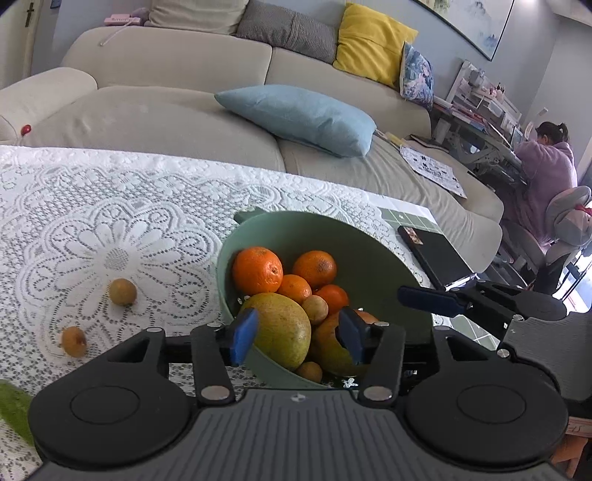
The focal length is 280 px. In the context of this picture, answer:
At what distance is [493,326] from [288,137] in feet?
2.28

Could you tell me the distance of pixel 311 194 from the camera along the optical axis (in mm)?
516

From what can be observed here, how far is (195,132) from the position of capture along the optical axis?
56.9 centimetres

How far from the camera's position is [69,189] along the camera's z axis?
0.995ft

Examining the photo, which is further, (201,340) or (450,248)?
(450,248)

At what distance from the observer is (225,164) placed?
0.50m

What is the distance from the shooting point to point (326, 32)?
3.376 feet

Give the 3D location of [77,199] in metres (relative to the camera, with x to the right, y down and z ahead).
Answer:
(-0.313, -0.067, 0.296)

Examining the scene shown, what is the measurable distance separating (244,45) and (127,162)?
2.978 feet

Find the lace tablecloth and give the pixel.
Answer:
[111,206]

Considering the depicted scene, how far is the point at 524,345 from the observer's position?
0.10 m

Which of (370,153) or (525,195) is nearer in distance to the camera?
(370,153)

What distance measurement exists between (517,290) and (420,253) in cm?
31.6

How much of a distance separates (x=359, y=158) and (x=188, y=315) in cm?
67.0

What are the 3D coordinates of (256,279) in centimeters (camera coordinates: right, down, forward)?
(-3.4, 2.7, 22.8)

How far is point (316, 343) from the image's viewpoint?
0.23 meters

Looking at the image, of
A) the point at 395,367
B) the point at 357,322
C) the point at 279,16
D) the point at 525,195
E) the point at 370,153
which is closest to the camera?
the point at 395,367

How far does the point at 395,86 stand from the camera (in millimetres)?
1233
